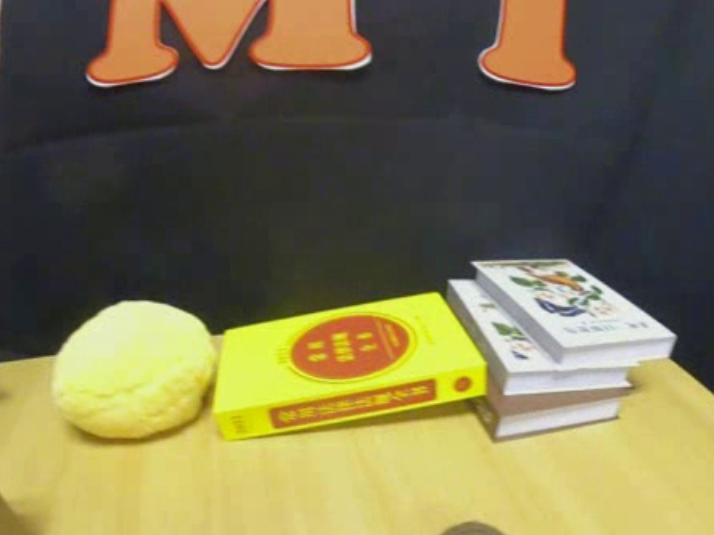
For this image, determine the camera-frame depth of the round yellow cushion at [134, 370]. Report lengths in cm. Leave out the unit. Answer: 43.6
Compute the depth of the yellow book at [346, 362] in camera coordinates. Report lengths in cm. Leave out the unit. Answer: 51.7
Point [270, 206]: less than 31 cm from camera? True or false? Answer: false
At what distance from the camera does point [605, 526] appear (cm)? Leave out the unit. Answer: 35.2
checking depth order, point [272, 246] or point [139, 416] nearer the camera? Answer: point [139, 416]
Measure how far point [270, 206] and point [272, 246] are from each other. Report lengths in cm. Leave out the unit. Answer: 6.6
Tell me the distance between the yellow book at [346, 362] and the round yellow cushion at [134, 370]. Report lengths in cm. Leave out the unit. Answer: 20.7
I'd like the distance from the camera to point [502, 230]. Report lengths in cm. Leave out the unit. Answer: 78.6
